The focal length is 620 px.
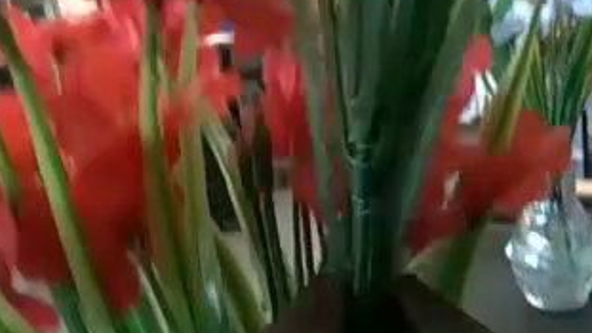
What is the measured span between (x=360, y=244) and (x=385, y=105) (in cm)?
2.3

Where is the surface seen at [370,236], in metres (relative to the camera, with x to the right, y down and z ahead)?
(0.012, 0.011, 0.099)

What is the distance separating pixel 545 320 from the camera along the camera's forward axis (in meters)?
0.518

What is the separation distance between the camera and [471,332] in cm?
7.8

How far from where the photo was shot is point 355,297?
0.101 meters

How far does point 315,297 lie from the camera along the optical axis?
9.2cm

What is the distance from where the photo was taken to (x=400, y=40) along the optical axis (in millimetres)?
94

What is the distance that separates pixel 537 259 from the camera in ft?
1.746

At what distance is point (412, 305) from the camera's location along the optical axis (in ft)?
0.289

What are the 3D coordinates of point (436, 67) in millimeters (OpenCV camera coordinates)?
(22, -15, 96)

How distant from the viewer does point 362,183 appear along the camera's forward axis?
0.098 metres

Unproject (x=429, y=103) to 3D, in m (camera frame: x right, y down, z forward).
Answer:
(0.021, -0.010, 0.097)

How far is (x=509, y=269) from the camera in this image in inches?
24.45
